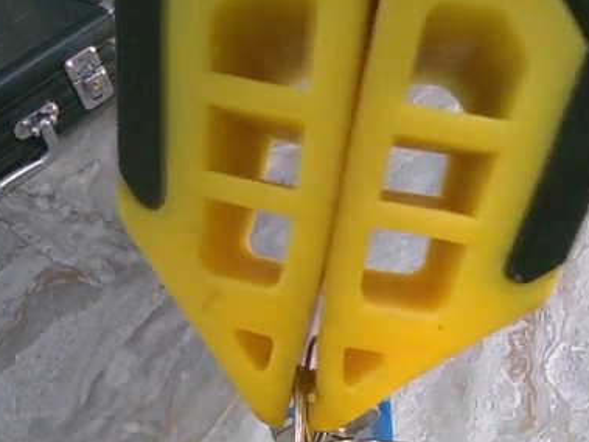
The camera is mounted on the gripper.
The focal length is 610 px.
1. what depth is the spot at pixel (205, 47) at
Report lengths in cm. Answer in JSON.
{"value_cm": 6.3}
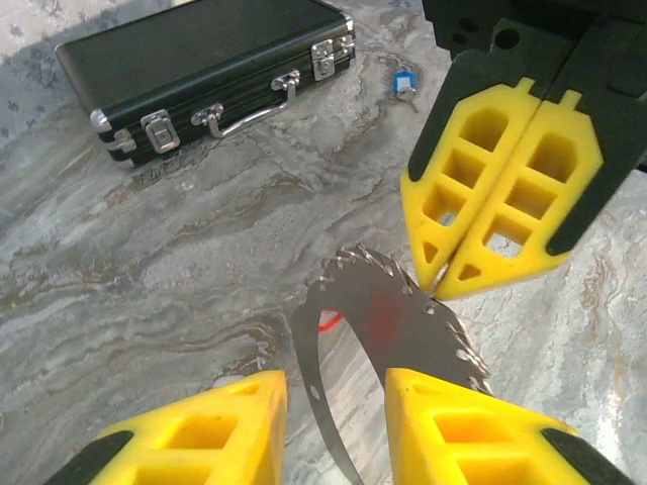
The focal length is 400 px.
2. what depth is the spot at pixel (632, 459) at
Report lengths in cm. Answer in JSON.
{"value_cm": 22.0}
